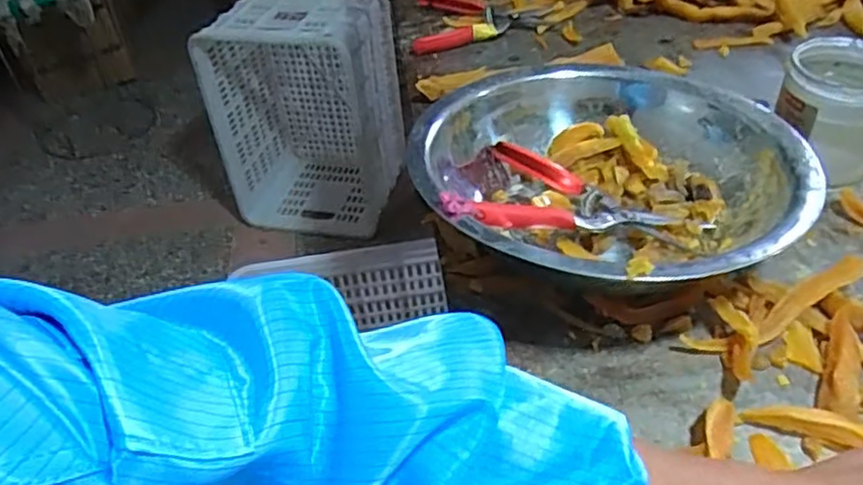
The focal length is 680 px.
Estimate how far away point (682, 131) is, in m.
0.46
